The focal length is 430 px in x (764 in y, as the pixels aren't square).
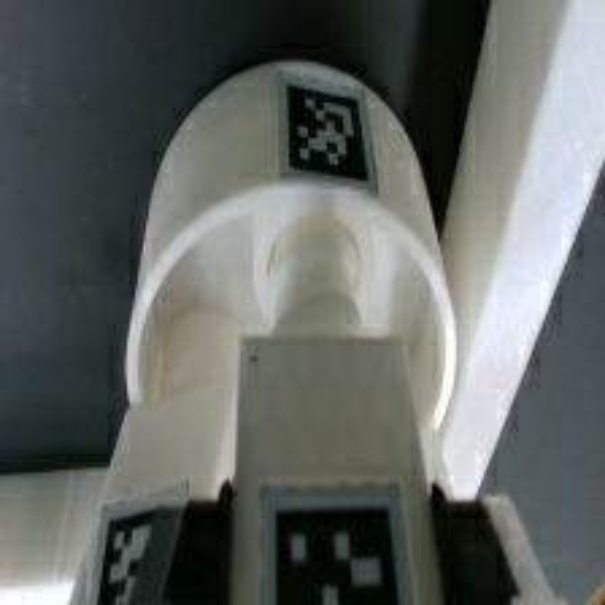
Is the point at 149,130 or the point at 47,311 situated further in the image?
the point at 47,311

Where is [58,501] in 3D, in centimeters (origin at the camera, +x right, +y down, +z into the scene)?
(-10.5, 4.8, 18.1)

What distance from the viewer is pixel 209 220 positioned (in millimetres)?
84

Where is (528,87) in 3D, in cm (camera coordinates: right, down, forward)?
(5.0, -2.7, 9.7)

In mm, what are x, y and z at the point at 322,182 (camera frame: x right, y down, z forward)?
(3, -13, 85)

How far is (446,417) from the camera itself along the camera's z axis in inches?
5.29

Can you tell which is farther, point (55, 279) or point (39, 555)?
point (39, 555)

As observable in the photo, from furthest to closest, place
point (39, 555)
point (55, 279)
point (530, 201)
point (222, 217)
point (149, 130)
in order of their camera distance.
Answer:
point (39, 555) > point (55, 279) > point (149, 130) > point (530, 201) > point (222, 217)

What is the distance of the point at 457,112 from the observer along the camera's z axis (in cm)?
13.2

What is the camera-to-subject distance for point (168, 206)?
0.093m

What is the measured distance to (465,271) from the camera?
0.128 meters

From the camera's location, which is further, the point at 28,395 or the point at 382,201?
the point at 28,395

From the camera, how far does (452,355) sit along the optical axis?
0.122 m

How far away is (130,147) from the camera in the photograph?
0.427ft

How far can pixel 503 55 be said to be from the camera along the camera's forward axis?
0.349 ft

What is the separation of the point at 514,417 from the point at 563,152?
0.402 feet

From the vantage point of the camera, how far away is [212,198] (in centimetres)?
8.5

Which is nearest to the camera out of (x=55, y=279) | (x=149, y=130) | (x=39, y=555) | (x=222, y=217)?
(x=222, y=217)

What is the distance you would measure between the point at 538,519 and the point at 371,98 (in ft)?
0.700

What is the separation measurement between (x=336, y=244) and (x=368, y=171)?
13 millimetres

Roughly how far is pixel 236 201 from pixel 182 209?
0.042 feet

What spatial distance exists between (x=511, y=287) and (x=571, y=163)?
0.025 m
